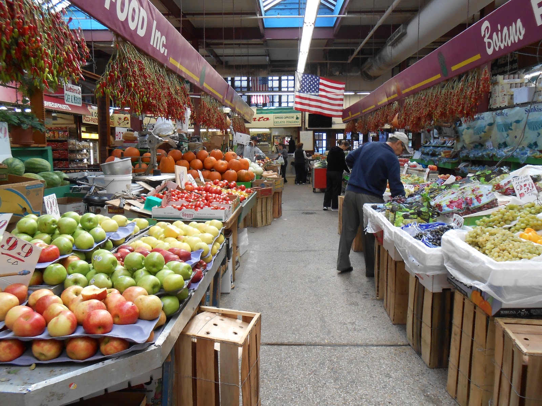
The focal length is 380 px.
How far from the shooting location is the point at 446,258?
2.47 metres

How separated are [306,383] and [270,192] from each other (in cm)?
527

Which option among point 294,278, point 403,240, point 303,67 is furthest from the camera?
point 303,67

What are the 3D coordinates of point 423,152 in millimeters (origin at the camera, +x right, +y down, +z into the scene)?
(4145, -1379, 10234)

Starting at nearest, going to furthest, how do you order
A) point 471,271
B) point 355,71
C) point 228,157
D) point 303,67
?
point 471,271 → point 228,157 → point 303,67 → point 355,71

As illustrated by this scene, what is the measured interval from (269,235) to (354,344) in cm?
398

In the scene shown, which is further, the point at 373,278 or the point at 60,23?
the point at 373,278

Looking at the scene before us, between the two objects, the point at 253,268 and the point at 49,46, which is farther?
the point at 253,268

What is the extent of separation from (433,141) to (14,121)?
9.36m

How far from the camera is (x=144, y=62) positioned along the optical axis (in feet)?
14.2

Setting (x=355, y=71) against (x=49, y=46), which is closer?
(x=49, y=46)

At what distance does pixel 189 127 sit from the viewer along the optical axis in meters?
17.3

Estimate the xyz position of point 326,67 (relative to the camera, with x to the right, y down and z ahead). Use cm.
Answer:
(282, -696, 1928)

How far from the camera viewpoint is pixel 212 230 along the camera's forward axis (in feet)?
10.7

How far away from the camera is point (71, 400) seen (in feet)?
4.51

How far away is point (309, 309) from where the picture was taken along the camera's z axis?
3.87m

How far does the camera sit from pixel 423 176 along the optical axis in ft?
23.4

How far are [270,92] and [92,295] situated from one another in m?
18.0

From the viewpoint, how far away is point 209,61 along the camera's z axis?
18.0m

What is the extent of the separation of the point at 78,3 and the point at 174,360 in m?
2.68

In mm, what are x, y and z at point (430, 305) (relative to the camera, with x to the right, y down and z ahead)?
(1156, 747, 2732)

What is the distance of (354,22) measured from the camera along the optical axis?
12.4m

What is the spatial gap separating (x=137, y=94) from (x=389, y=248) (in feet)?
10.2
